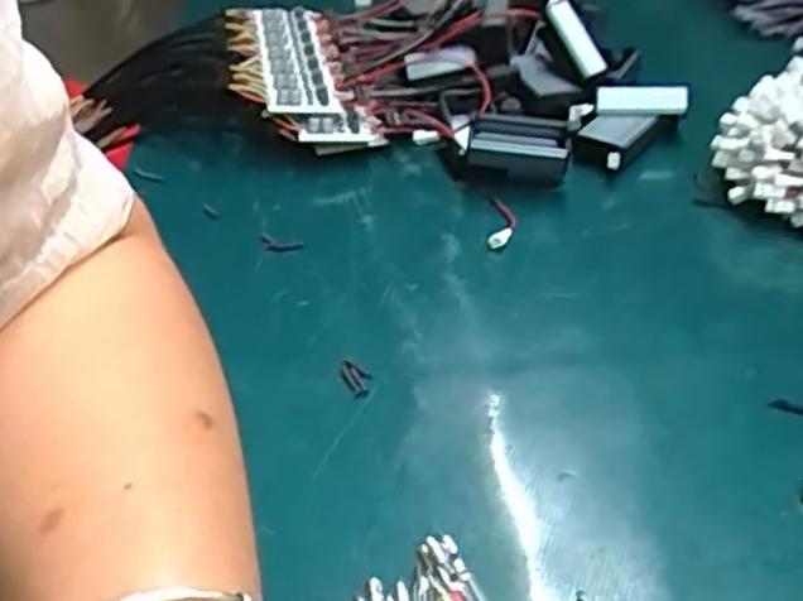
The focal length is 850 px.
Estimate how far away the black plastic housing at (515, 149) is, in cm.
44.1
